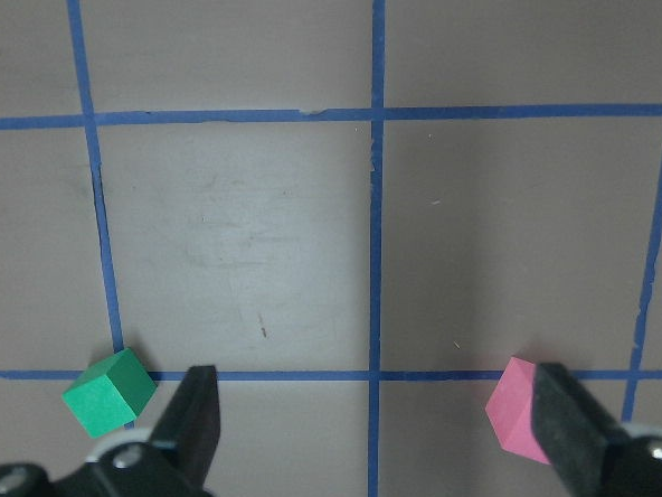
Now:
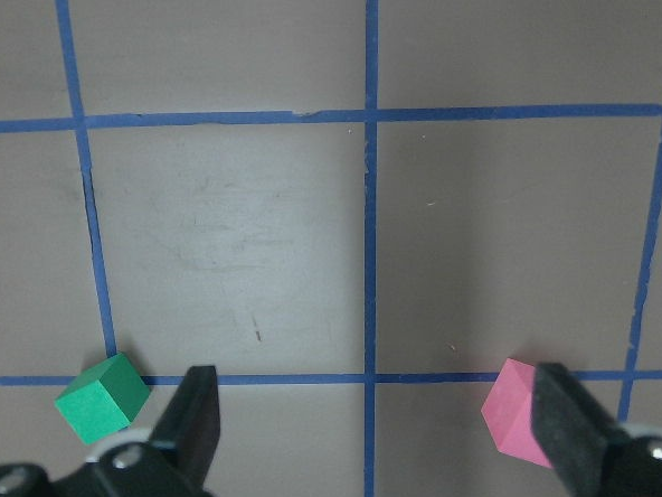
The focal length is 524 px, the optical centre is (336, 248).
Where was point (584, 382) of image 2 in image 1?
[587, 381]
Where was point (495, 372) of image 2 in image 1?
[500, 370]
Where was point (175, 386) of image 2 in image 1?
[177, 384]
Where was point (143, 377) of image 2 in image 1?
[150, 373]
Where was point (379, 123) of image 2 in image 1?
[385, 122]
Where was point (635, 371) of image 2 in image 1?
[640, 370]
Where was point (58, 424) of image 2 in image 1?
[65, 419]
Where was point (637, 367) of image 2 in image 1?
[642, 367]
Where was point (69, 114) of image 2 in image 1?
[79, 112]
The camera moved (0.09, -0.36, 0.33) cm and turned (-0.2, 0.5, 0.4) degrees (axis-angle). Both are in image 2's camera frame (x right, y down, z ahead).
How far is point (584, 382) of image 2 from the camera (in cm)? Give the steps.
Match in image 1: (587, 381)
Lens distortion: small
Without the rotation = (587, 381) rotated by (0.2, -0.5, -0.4) degrees = (582, 377)
Disparity in y = 377 - 382 = -5 px, too small to triangulate
Estimated depth ≈ 48.3 cm
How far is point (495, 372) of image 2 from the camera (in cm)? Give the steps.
Match in image 1: (500, 370)
Lens distortion: small
Without the rotation = (500, 370) rotated by (0.2, -0.5, -0.4) degrees = (496, 367)
Disparity in y = 367 - 372 = -5 px, too small to triangulate
Estimated depth ≈ 48.1 cm
